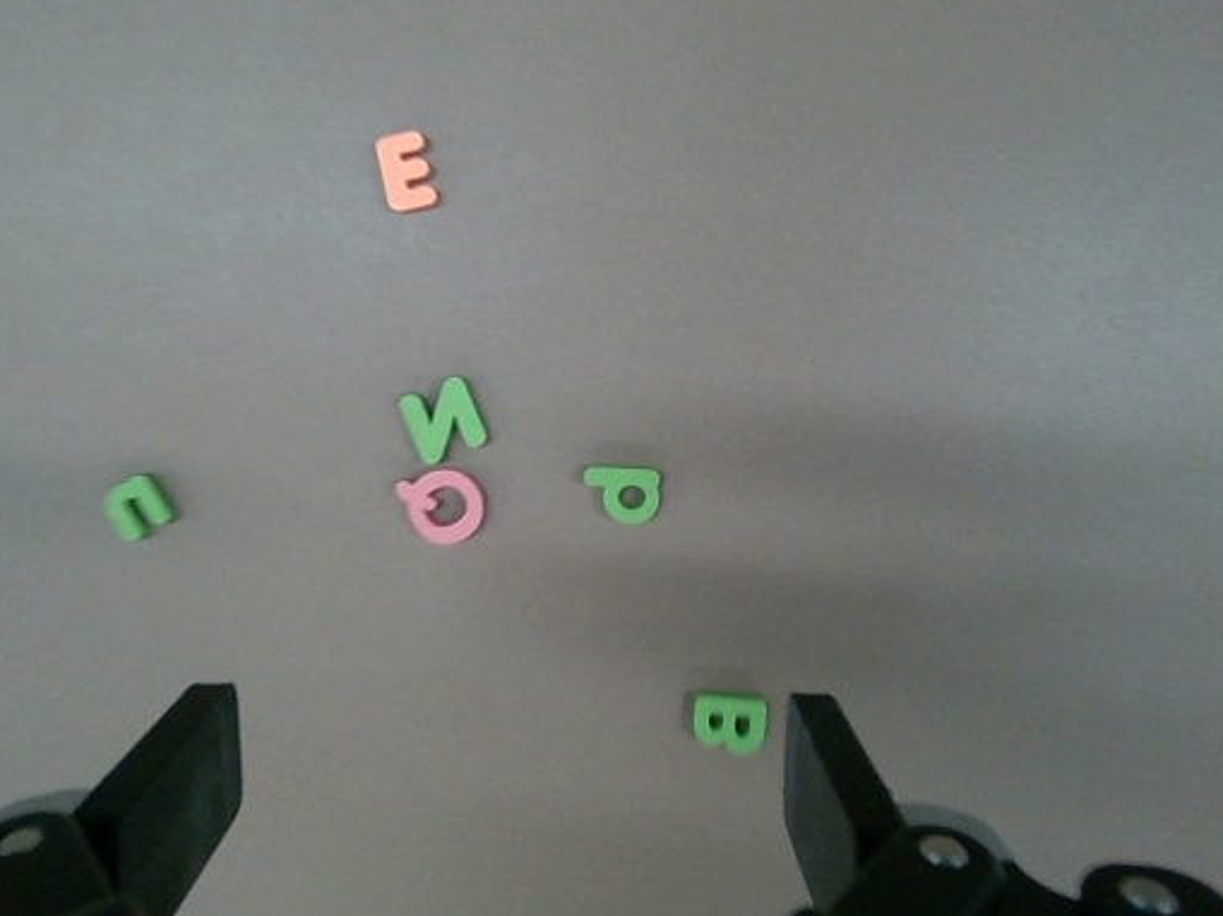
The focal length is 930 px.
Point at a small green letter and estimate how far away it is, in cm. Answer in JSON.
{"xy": [726, 722], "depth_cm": 41.0}
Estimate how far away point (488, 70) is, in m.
0.397
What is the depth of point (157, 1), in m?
0.396
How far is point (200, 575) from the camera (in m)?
0.417
